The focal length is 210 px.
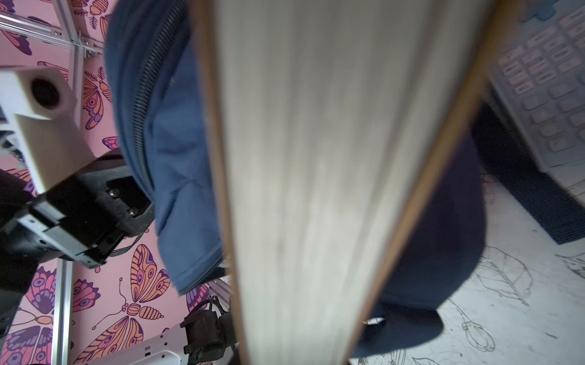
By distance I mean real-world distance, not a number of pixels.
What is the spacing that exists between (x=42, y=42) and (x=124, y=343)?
0.860m

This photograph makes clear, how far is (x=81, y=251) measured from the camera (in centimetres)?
16.1

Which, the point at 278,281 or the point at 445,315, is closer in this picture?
the point at 278,281

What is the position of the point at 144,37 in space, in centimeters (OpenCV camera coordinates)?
(-6.2, -5.7, 8.9)

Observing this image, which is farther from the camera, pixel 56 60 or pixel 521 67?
pixel 56 60

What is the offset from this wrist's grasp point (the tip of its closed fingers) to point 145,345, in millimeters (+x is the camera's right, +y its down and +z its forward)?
(-268, 250, 298)

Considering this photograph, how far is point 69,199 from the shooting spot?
155 mm

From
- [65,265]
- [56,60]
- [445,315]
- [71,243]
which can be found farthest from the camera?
[56,60]

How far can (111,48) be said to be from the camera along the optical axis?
0.308ft

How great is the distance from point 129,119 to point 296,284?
0.103 meters

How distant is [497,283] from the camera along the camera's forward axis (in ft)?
0.564

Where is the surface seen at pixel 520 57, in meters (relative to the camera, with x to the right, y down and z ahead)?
(0.185, -0.089, 0.163)

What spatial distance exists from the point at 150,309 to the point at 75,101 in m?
0.720

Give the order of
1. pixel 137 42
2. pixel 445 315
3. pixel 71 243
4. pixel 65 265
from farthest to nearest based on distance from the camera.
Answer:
pixel 65 265, pixel 445 315, pixel 71 243, pixel 137 42

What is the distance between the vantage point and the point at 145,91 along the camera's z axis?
9.3 centimetres

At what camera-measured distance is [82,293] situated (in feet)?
1.891

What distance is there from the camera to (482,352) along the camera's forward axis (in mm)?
178

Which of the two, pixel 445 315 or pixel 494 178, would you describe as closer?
pixel 494 178

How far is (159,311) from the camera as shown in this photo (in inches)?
26.53

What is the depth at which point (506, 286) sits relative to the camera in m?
0.168

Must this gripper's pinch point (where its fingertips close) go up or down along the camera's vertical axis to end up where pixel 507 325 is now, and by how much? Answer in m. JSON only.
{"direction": "down", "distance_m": 0.061}

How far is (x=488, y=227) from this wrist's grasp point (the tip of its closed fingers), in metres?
0.193

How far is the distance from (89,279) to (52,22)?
688 mm

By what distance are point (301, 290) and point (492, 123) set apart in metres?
0.216

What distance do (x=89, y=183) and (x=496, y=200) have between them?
33.4cm

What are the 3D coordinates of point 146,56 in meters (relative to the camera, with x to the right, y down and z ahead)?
(-0.062, -0.050, 0.090)

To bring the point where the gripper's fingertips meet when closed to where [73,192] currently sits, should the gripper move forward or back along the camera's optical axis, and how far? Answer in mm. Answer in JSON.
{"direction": "forward", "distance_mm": 63}
